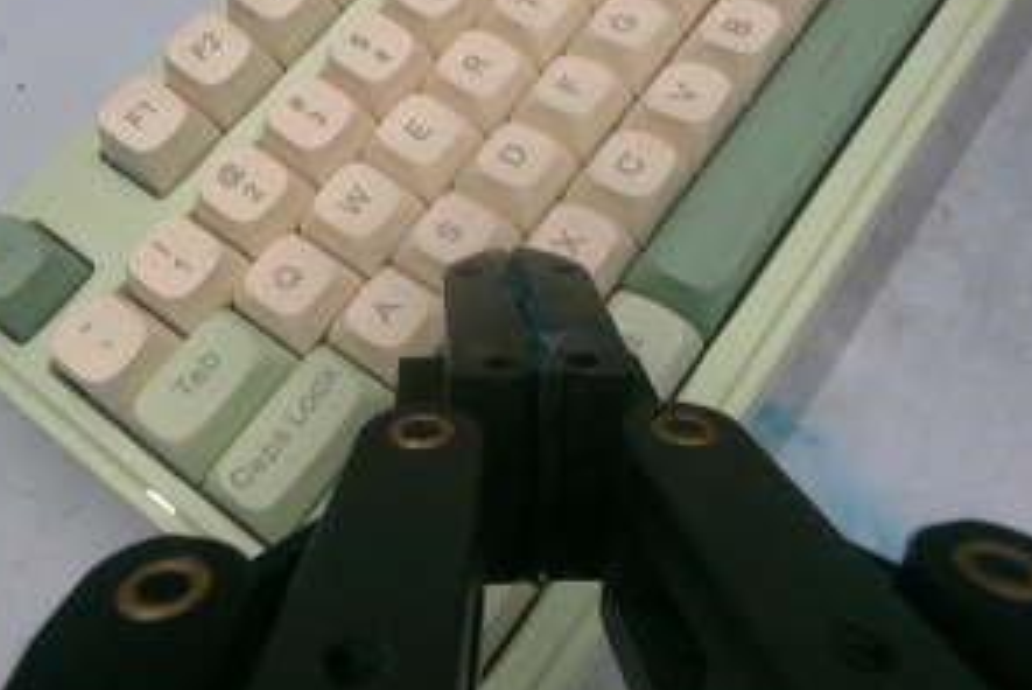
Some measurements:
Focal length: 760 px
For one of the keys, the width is 0.6 inches.
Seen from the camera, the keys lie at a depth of 5.7 inches.
